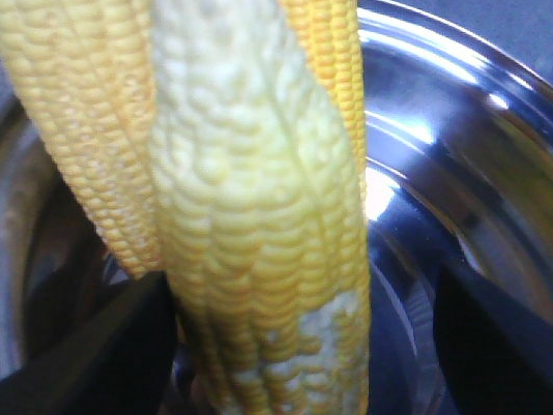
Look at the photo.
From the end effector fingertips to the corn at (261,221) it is 0.04 meters.
